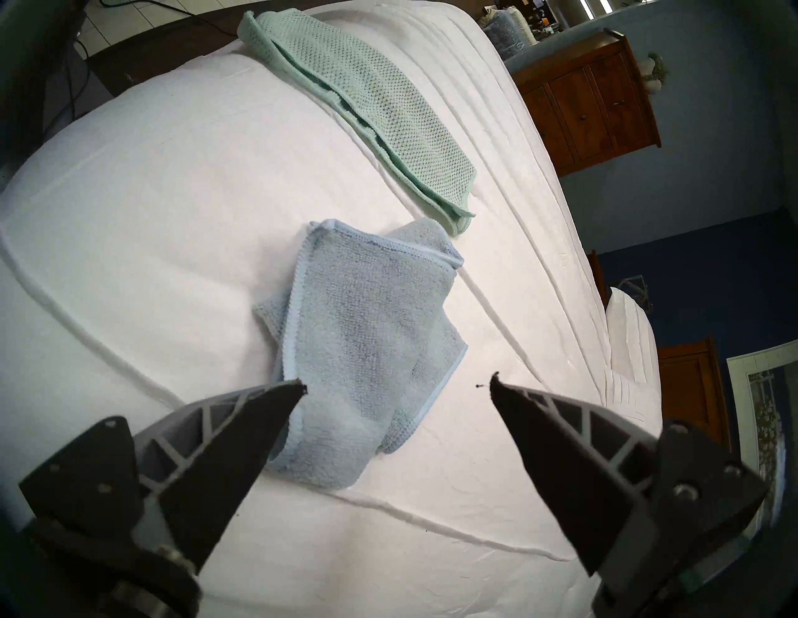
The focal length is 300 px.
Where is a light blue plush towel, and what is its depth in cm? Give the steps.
Pixel: (361, 327)
Edges: (356, 230), (365, 465)
Size in the image = √((365 − 356)² + (465 − 230)²) = 235 px
Actual size ≈ 12.6 cm
Depth = focal length × actual size / size in the image = 300 × 12.6 / 235 = 16.1 cm
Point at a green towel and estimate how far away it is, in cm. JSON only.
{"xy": [328, 61], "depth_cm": 22.7}
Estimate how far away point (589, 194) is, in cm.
215.2
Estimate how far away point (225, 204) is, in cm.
14.7
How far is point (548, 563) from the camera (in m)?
0.346
